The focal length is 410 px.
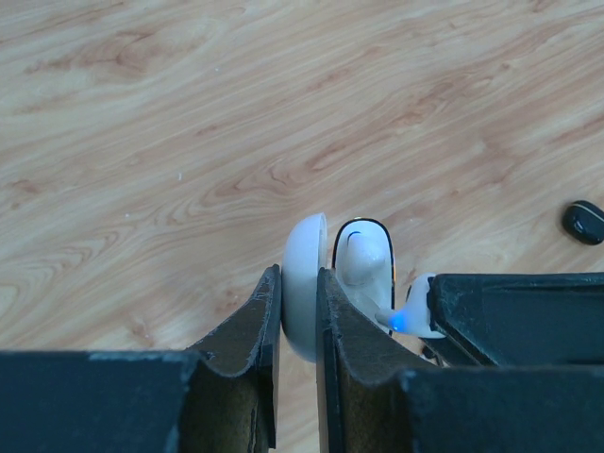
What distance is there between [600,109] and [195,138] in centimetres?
50.9

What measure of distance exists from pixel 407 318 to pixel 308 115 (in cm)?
36.5

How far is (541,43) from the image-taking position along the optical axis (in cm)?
52.0

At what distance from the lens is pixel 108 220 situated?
0.402m

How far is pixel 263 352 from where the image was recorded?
0.078m

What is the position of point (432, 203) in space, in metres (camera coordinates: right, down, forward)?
(0.148, -0.026, 0.462)

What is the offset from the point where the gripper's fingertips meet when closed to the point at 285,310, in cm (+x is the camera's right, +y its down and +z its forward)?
(-0.5, 0.9, -1.4)

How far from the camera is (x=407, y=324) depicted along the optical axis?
0.120 metres

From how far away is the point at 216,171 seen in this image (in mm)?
427

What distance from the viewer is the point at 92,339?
0.384 m

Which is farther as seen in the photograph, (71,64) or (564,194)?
(564,194)

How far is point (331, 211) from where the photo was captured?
44.1cm

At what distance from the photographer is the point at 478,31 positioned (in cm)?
50.6

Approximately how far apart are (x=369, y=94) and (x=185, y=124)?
0.683 feet

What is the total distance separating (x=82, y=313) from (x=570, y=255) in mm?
540

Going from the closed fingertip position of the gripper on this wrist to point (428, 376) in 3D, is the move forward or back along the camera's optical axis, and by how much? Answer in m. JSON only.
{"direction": "back", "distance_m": 0.116}

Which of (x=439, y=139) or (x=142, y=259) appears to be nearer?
(x=142, y=259)

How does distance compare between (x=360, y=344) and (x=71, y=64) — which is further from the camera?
(x=71, y=64)

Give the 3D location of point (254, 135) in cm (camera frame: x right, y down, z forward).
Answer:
(-5.1, -9.8, 43.9)

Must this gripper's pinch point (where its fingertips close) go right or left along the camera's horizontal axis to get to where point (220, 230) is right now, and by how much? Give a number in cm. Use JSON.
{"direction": "left", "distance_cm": 8.3}

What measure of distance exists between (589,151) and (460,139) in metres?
0.178

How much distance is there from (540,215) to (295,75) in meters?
0.331

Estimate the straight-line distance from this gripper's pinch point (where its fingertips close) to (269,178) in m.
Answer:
0.296

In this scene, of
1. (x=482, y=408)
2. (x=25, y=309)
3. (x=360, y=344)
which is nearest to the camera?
(x=482, y=408)

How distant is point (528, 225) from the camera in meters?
0.478

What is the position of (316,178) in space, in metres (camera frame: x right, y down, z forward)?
(0.016, -0.052, 0.443)

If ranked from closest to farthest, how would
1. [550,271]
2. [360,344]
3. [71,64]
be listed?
[360,344]
[71,64]
[550,271]
